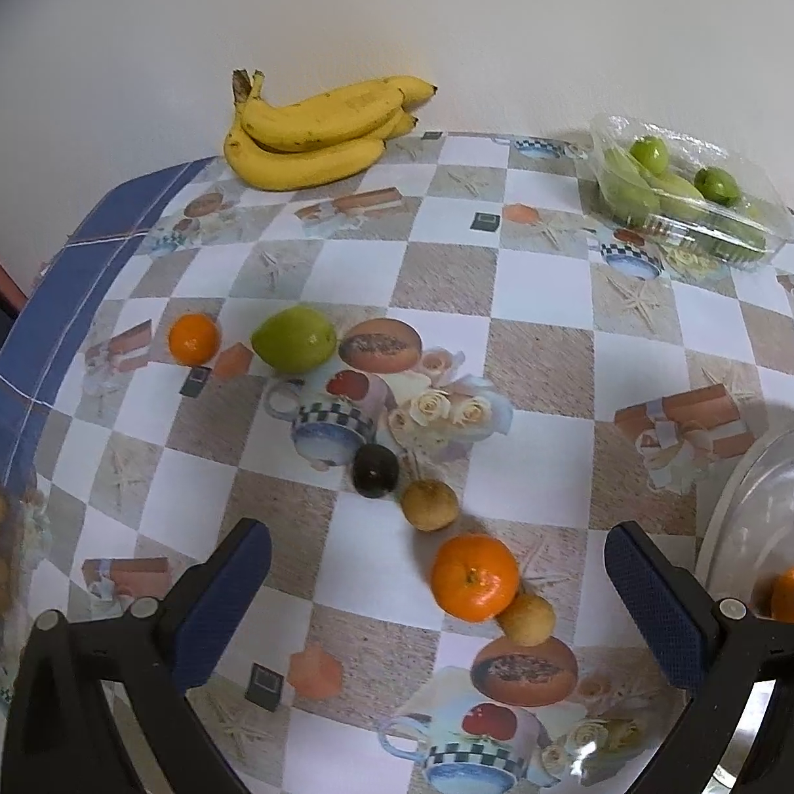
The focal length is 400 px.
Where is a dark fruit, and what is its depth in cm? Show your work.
Pixel: (374, 469)
Opposite edges: (375, 444), (375, 497)
Span in pixels = 497 - 444 = 53 px
Physical span ≈ 2.7 cm
Depth = focal length × physical span / span in pixels = 400 × 2.7 / 53 = 20.4 cm
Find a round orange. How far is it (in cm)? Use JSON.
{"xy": [476, 570], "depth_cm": 15.8}
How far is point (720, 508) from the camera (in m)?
0.158
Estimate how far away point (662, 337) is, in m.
0.238
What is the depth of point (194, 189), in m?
0.374
